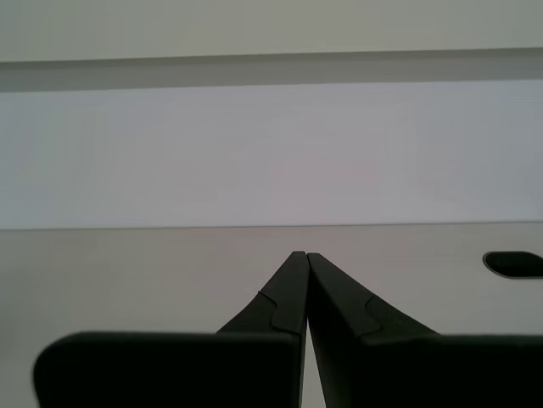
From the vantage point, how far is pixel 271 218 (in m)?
0.53

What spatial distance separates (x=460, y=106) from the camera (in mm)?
432

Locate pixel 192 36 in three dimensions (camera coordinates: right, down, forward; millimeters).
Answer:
(-98, -196, 377)

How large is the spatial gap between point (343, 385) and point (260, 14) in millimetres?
391

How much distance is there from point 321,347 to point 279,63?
0.40 m

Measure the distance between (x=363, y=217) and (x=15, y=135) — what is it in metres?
0.53

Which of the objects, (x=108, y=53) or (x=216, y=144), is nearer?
(x=108, y=53)

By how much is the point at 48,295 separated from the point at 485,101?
620mm

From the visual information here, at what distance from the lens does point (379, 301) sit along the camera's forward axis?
71 millimetres

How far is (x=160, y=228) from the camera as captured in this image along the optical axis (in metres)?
0.54

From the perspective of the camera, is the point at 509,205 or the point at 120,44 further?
the point at 509,205

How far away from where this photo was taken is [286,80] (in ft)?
1.41

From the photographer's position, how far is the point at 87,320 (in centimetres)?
37.8

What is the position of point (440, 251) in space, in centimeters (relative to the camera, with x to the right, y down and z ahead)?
(23.3, 6.4, 46.4)

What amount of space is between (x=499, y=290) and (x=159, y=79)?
0.51 meters

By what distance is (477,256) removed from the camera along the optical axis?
45.1 cm

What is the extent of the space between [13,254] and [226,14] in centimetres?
46.1

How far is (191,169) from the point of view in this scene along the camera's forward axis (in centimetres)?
49.1

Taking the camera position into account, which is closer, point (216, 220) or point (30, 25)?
point (30, 25)

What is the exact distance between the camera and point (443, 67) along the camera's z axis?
0.41 metres

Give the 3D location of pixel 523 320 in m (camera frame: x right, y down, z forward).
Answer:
(0.273, 0.126, 0.359)
